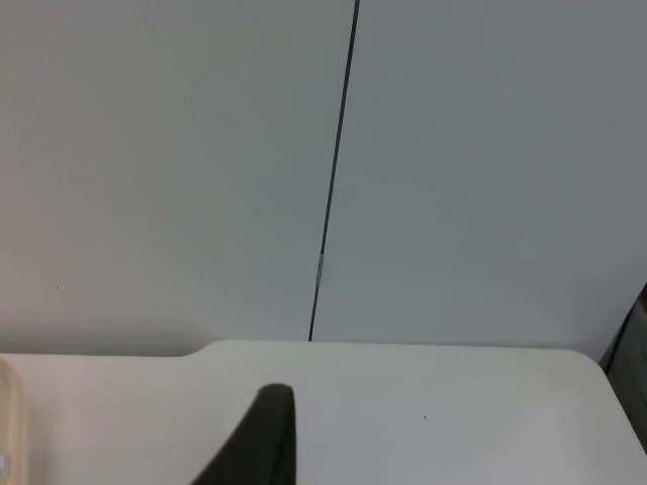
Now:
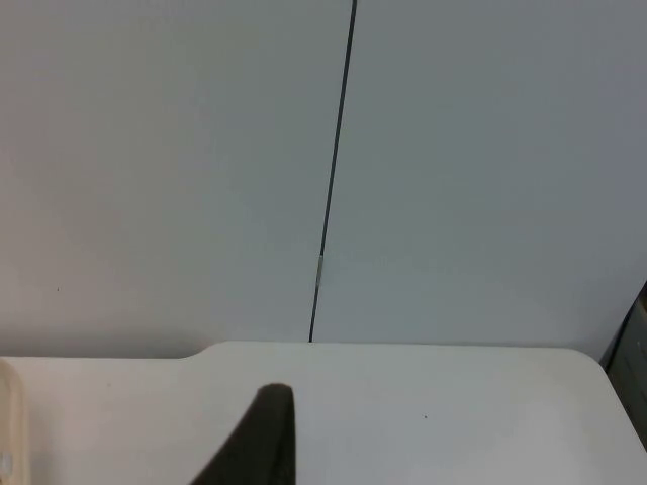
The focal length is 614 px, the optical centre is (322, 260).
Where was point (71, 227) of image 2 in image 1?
[71, 226]
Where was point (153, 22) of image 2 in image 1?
[154, 21]
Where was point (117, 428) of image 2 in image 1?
[116, 427]
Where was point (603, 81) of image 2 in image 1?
[605, 83]
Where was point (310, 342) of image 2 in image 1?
[310, 340]
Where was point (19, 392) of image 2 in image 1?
[18, 391]
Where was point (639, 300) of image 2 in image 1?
[639, 302]
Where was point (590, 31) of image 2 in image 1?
[593, 33]
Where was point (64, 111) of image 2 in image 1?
[64, 110]
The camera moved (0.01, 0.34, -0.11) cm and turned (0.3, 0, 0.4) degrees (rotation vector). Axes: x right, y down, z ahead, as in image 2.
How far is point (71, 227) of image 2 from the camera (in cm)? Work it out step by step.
Same point in image 1: (71, 226)
Lens distortion: small
With the camera's turn undone = (71, 226) rotated by (-0.3, 0, -0.4) degrees = (71, 231)
Parallax in y = 231 - 227 = 4 px, too small to triangulate
Estimated depth ≈ 63.7 cm
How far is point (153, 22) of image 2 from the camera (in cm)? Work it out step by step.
Same point in image 1: (154, 21)
Lens distortion: small
With the camera's turn undone = (154, 21) rotated by (-0.3, 0, -0.4) degrees = (153, 26)
Parallax in y = 26 - 22 = 4 px, too small to triangulate
Estimated depth ≈ 51.2 cm
